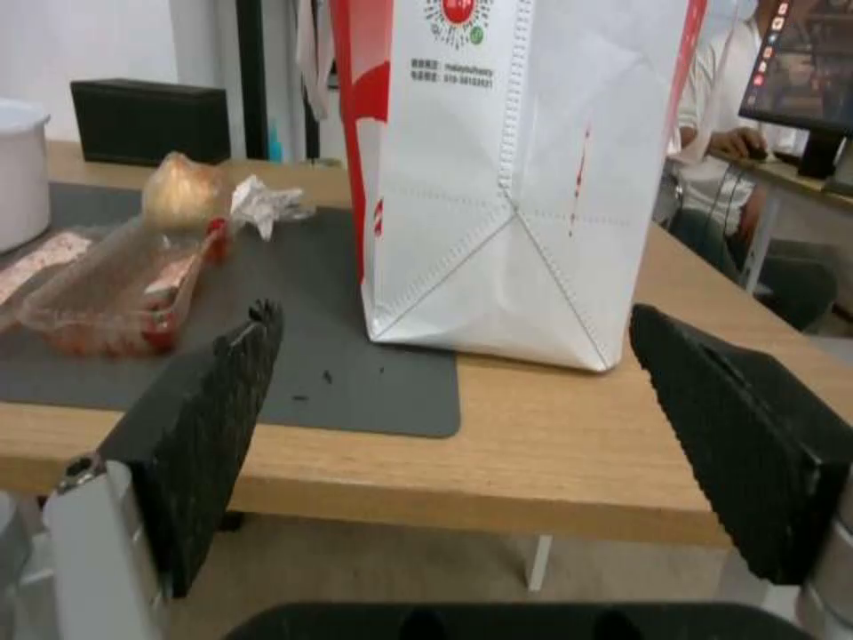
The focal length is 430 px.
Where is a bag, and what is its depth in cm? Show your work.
Location: (507, 123)
Edge pixels: (351, 185), (657, 185)
Apparent span = 657 − 351 = 306 px
True span ≈ 23.6 cm
Depth = focal length × true span ÷ apparent span = 430 × 23.6 ÷ 306 = 33.2 cm
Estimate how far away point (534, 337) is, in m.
0.347
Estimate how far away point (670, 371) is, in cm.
11.0
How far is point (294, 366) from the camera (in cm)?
33.5
